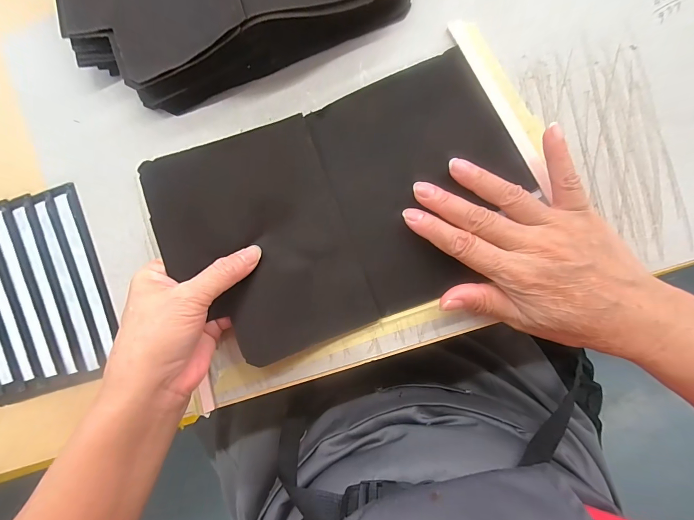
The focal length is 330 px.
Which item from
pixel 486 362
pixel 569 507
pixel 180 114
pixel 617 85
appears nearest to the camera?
pixel 569 507

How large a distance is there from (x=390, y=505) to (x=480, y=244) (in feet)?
0.595

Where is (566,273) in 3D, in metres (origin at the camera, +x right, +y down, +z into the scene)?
(0.140, 0.009, 0.212)

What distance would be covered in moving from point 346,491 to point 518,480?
132 mm

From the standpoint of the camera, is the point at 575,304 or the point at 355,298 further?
the point at 355,298

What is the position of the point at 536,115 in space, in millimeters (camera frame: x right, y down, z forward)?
(141, -108, 248)

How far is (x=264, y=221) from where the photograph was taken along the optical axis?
260mm

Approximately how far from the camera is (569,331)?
0.219 metres

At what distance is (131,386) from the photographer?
0.194 metres

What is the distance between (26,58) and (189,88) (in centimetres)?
16.1

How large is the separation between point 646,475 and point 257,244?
1.452 meters

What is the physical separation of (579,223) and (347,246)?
0.162m

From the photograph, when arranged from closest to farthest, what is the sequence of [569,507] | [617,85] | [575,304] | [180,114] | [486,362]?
[569,507] < [575,304] < [617,85] < [180,114] < [486,362]

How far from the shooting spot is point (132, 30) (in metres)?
0.253

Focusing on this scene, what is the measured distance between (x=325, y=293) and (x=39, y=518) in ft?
0.679

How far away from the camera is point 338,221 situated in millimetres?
265

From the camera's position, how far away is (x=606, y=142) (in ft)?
0.798

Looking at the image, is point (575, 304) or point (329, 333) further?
point (329, 333)

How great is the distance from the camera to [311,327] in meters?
0.262

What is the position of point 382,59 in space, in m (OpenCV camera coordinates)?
(0.027, -0.157, 0.260)

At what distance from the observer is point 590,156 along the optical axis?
24.5cm

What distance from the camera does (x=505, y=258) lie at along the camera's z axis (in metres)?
0.224
